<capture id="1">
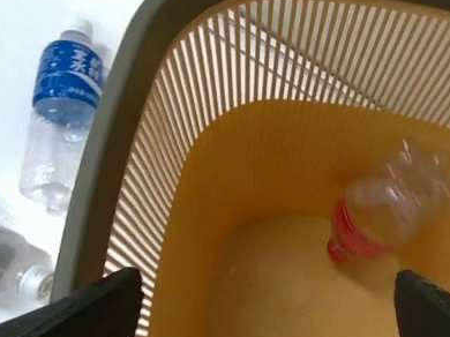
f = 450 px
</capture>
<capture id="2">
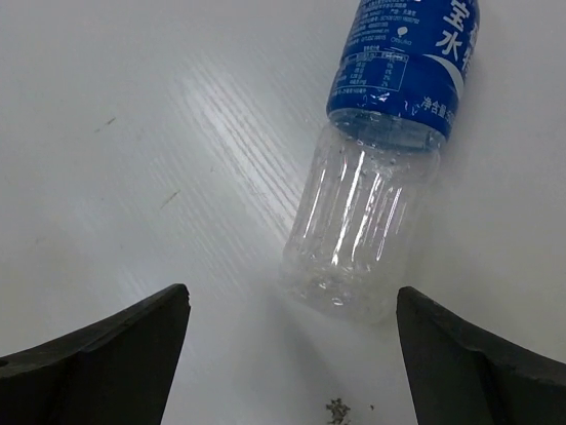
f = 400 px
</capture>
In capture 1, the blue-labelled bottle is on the left.
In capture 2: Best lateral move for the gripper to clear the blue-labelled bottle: left.
